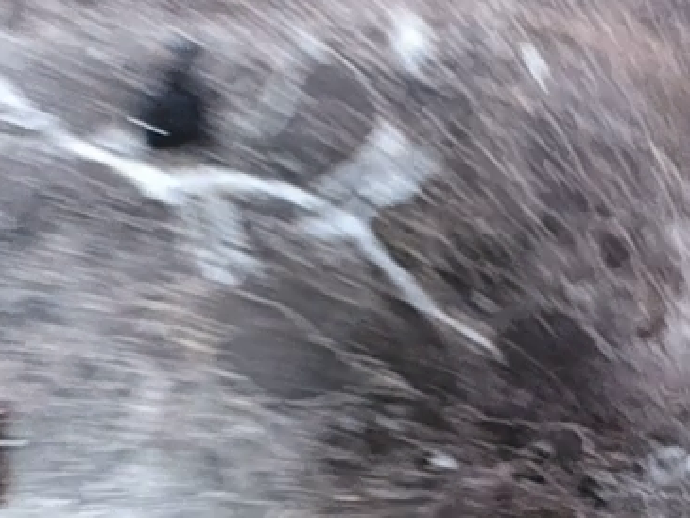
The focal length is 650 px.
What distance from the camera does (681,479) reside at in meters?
0.13

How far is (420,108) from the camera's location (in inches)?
5.87

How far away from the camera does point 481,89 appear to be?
0.487 ft

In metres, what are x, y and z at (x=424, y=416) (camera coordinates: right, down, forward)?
(0.017, 0.035, 0.139)

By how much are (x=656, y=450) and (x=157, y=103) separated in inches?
5.77

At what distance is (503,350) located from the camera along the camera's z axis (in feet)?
0.46

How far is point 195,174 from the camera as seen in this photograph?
0.499 ft

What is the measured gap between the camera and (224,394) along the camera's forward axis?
0.473 ft

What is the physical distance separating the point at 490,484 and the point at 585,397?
29mm

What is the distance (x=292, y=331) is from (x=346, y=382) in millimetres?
17

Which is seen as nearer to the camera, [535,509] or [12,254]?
[535,509]

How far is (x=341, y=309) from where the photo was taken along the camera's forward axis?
0.474ft

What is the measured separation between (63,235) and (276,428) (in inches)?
2.83

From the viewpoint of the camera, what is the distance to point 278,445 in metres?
0.14

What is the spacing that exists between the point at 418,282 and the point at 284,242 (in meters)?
0.03

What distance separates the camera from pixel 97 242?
0.499ft

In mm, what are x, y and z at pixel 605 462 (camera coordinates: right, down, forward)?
(59, 46, 134)

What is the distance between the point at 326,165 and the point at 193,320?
47 mm

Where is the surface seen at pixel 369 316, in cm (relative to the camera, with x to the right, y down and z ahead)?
(0.5, 1.3, 14.4)
